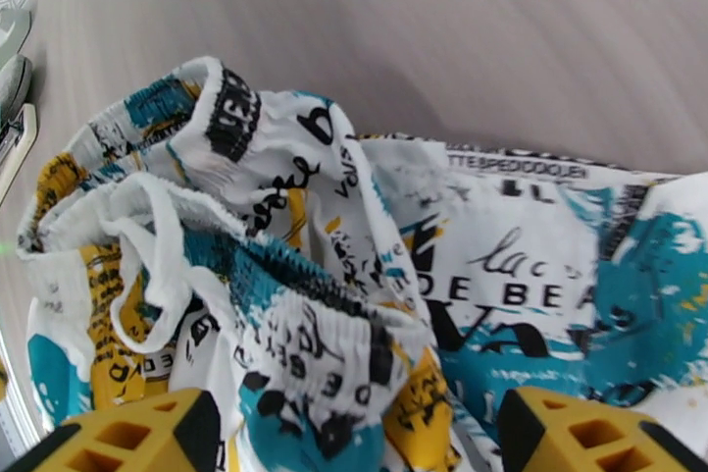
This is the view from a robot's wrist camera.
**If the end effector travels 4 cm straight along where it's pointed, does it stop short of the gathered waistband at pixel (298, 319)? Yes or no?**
No.

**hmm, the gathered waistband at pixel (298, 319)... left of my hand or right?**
Left.

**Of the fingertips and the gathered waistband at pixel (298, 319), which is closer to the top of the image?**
The gathered waistband at pixel (298, 319).

